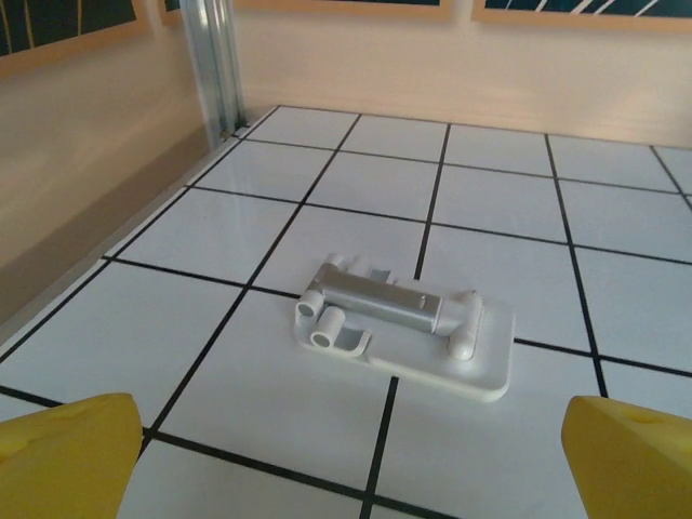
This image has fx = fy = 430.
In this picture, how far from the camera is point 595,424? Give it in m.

Roughly 0.083m.

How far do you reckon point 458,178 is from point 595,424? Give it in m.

About 0.313m, straight-line.

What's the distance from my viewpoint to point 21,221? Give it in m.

Around 0.292m.

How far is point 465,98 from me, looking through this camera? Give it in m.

Close to 0.449m.

